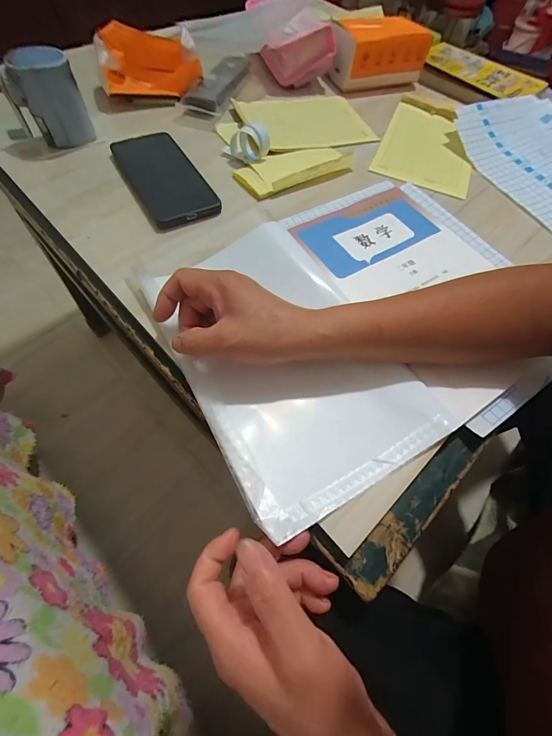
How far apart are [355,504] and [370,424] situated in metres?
0.062

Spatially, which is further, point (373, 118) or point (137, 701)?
point (373, 118)

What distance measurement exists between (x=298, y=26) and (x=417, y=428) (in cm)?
64.0

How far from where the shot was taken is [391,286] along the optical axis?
0.342 metres

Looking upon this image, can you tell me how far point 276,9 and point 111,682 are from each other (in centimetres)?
93.4

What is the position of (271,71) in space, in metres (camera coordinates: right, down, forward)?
(-0.007, -0.478, 0.534)

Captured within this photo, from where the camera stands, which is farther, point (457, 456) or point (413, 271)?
point (413, 271)

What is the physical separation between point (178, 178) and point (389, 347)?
1.056 ft

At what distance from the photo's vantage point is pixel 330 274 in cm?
33.8

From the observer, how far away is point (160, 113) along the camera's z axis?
1.555ft

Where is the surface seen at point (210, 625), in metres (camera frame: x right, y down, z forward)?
(-0.036, 0.142, 0.182)

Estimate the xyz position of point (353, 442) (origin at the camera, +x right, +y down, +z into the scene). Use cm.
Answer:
(6.1, 5.8, 26.0)

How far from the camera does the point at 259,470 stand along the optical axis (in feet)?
0.789

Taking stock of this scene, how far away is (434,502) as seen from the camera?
25.7cm

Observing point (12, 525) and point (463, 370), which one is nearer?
point (463, 370)

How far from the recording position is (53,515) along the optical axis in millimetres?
535

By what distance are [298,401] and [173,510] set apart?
652 millimetres

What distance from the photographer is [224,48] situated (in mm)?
530

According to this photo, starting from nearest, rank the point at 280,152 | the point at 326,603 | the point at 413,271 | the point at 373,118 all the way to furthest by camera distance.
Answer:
the point at 326,603, the point at 413,271, the point at 280,152, the point at 373,118

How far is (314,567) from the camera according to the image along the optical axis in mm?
221

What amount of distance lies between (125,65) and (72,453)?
2.457 feet

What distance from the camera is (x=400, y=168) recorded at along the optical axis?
445mm

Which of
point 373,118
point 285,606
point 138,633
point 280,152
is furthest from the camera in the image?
point 373,118
